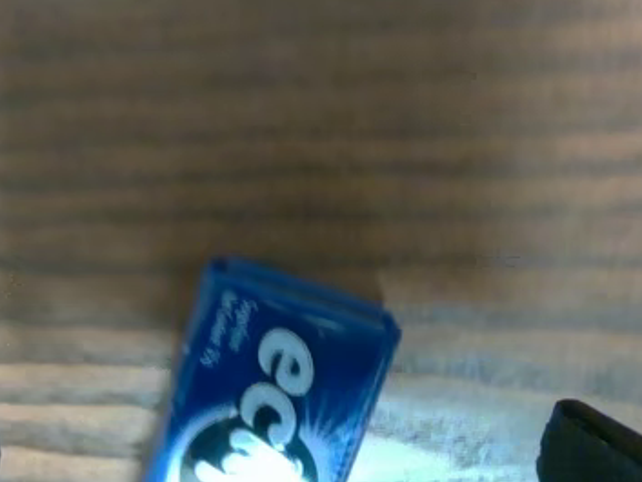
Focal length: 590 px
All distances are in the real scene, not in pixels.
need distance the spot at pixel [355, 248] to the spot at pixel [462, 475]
5.6 centimeters.

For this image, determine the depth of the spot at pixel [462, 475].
13.6 centimeters.

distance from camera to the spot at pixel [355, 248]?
12.9 centimeters.

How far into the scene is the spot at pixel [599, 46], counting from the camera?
12.5 centimeters.

